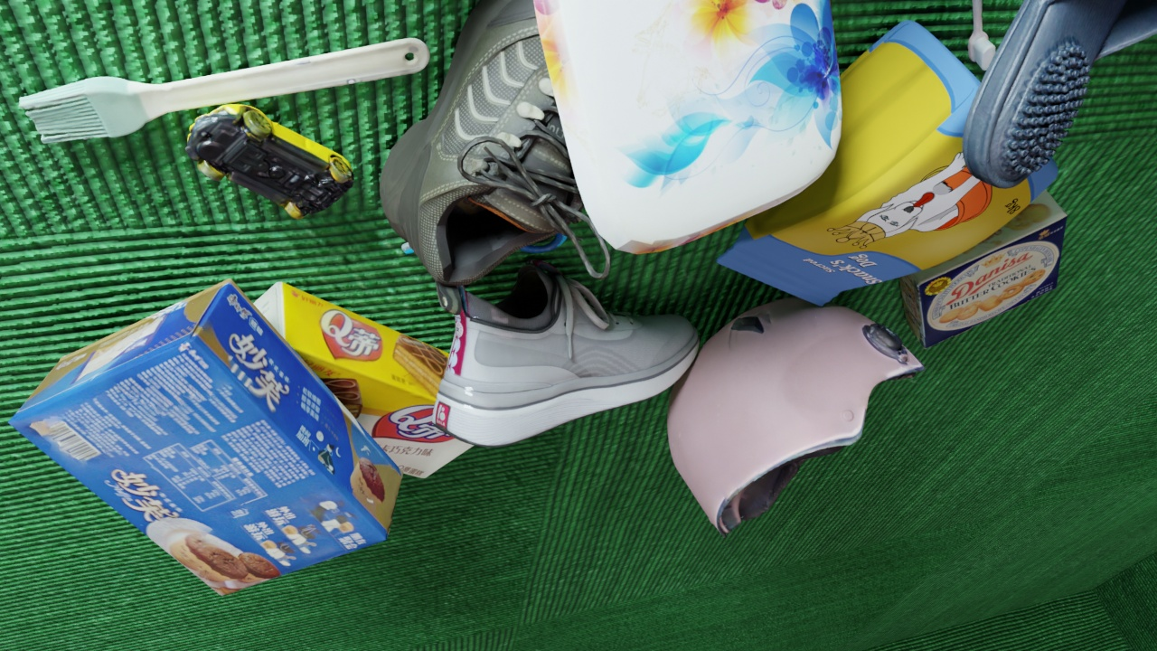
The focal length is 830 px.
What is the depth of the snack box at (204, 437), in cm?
57.9
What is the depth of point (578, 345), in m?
0.636
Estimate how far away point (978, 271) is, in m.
0.799
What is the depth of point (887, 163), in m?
0.569
